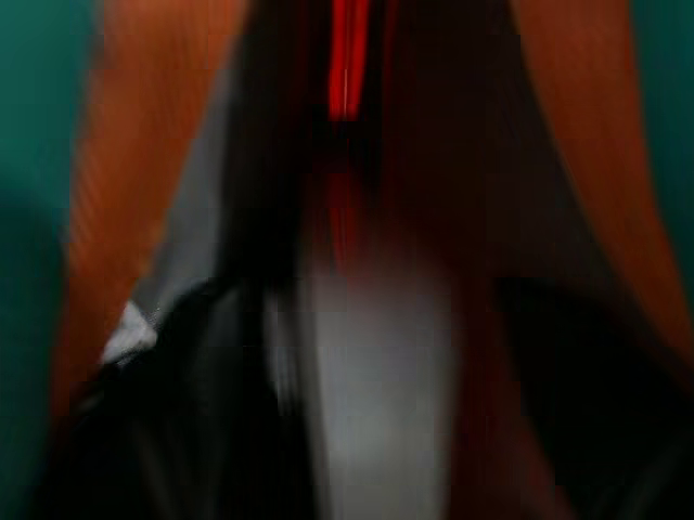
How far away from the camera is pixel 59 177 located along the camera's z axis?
7.7 centimetres

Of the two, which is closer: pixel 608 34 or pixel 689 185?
pixel 608 34

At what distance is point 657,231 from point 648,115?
0.064 feet

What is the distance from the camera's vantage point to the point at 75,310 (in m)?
0.065

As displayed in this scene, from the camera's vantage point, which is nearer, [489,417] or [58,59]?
[58,59]

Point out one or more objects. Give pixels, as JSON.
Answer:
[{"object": "white box", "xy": [370, 400]}]

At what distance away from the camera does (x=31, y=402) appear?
2.11 inches

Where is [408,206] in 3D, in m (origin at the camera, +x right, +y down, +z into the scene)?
(0.014, -0.013, 0.099)

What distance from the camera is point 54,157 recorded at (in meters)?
0.080

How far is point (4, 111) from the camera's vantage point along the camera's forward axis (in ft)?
0.266

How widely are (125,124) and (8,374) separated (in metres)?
0.040

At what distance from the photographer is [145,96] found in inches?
2.56

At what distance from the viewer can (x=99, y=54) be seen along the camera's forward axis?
0.061 m

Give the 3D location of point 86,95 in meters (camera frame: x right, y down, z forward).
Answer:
(-0.040, -0.026, 0.065)

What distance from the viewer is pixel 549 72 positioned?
60 mm
